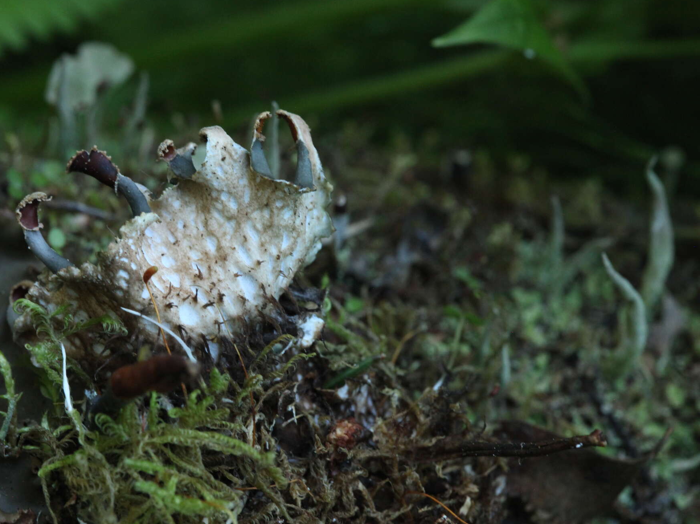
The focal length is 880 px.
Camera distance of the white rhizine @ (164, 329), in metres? Estimated at 0.124 m.
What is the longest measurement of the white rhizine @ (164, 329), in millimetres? close to 13 mm
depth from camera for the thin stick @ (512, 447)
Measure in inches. Maybe 5.0 in.
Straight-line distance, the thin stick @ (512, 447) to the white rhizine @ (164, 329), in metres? 0.053 m or so.
